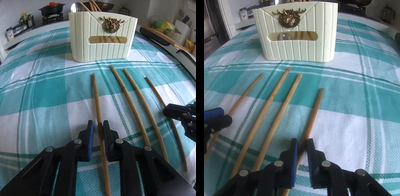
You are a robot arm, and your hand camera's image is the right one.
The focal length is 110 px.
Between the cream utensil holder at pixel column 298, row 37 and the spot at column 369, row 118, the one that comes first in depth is the spot at column 369, row 118.
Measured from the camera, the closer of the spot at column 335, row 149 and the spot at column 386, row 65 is the spot at column 335, row 149.
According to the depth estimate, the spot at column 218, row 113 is 5.6 inches from the camera.
